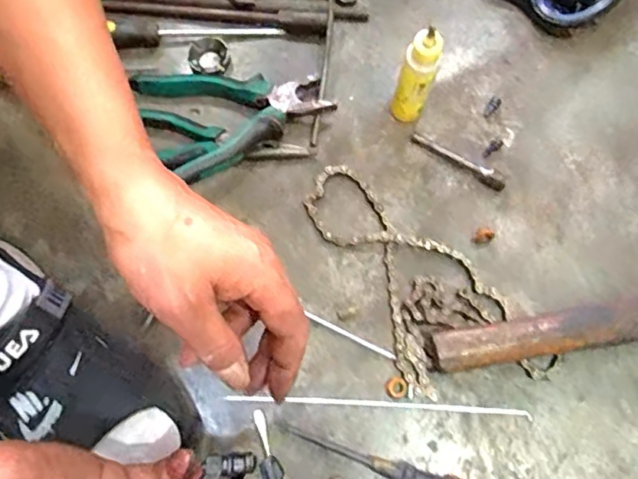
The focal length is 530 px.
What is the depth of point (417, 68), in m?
0.45
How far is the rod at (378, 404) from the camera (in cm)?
43.4
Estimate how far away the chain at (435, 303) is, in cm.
45.5
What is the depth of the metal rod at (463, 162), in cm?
48.9
